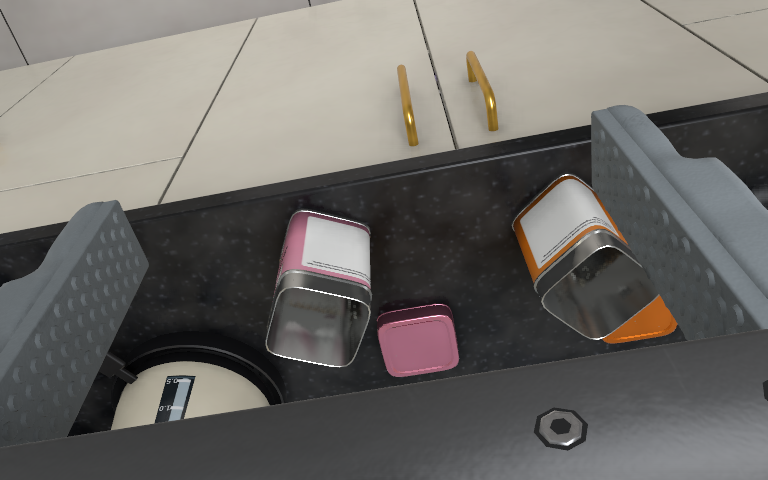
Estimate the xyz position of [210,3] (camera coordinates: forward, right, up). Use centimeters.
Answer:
(131.0, -35.7, 48.7)

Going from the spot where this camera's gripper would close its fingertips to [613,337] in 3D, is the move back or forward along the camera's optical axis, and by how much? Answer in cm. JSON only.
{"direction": "forward", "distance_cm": 49.0}

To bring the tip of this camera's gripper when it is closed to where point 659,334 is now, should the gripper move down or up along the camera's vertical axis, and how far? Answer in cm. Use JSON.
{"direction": "down", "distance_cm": 10.7}

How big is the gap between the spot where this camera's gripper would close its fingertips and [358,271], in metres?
0.364

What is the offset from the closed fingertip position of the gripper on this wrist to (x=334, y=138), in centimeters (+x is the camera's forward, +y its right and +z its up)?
(53.2, -4.7, 9.8)

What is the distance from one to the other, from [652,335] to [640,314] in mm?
33

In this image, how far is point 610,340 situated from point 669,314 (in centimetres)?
6.2

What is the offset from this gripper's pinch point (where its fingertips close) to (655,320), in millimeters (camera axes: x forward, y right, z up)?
(479, 276, -91)

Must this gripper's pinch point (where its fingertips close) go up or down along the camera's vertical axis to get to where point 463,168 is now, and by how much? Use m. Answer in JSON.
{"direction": "up", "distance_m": 0.051}

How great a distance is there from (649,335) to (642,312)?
0.108 ft

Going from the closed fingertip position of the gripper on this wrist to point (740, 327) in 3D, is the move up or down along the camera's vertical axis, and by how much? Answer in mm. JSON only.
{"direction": "down", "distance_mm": 23}

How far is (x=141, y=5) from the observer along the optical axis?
51.52 inches

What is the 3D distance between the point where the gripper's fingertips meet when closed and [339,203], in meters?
0.416

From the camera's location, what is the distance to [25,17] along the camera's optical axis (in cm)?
131.5

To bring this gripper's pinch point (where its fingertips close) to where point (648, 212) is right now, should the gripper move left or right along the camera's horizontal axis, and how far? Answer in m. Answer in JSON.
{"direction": "right", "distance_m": 0.055}

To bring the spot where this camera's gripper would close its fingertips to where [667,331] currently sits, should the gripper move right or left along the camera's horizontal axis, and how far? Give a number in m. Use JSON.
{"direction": "right", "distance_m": 0.291}

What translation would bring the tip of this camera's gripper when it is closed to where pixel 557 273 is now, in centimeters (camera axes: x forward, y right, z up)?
(33.2, 13.9, -3.7)

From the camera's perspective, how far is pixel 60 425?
0.114m

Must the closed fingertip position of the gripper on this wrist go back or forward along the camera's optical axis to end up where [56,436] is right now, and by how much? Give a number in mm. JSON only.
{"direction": "back", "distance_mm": 39}

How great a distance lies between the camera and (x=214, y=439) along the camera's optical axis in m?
0.065
